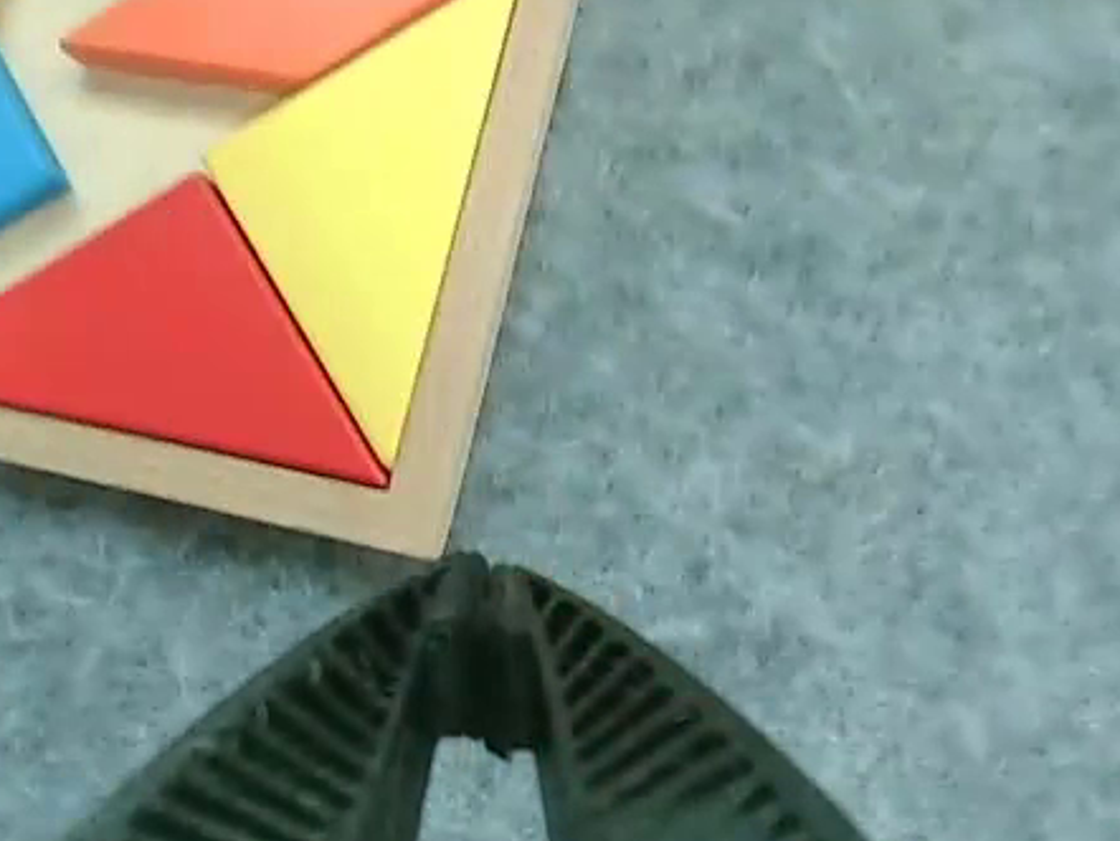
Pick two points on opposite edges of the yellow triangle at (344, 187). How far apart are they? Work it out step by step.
Real size ≈ 4.7 cm
Edge pixels: (209, 152), (456, 217)
Size in the image = √((456 − 209)² + (217 − 152)²) = 255 px
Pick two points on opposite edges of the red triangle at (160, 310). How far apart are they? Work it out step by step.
Real size ≈ 4.6 cm
Edge pixels: (134, 431), (190, 176)
Size in the image = √((190 − 134)² + (431 − 176)²) = 261 px
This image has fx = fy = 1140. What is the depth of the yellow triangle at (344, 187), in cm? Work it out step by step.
Distance from the camera = focal length × real size ÷ size in the image = 1140 × 4.7 ÷ 255 = 21.0 cm
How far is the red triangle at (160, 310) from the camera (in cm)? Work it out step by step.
Distance from the camera = focal length × real size ÷ size in the image = 1140 × 4.6 ÷ 261 = 20.1 cm
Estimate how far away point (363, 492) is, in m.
0.192
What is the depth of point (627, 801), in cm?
9.1
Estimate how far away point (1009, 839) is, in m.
0.181
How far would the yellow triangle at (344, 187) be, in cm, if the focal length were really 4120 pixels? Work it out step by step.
Distance from the camera = focal length × real size ÷ size in the image = 4120 × 4.7 ÷ 255 = 75.9 cm
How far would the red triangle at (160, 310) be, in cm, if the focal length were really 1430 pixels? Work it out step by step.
Distance from the camera = focal length × real size ÷ size in the image = 1430 × 4.6 ÷ 261 = 25.2 cm
